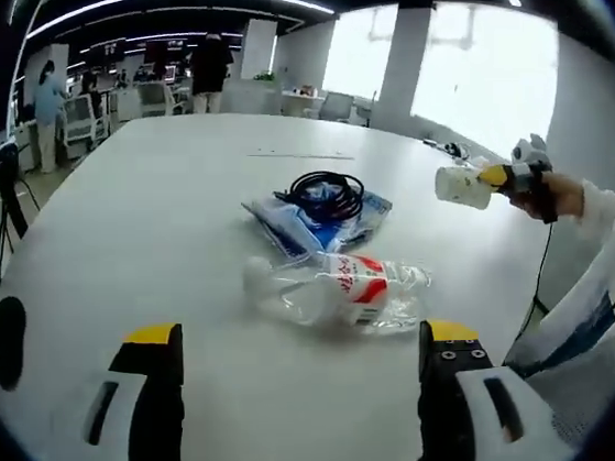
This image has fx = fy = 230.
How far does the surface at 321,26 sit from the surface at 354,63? roughly 1.71 m
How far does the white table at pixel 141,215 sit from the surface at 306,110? roughly 3.33 m
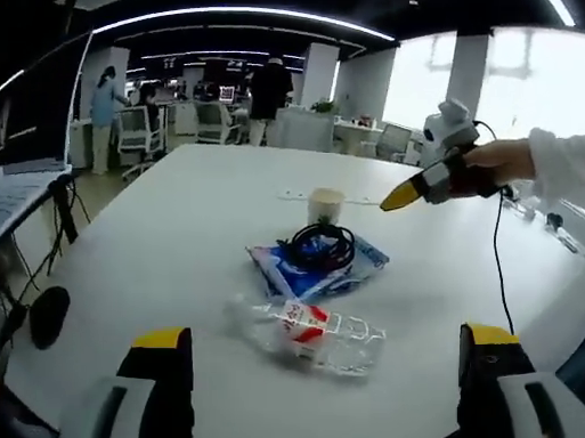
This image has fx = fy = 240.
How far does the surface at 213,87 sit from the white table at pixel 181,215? roughly 2.70 m
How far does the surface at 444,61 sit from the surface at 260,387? roughly 4.10 m
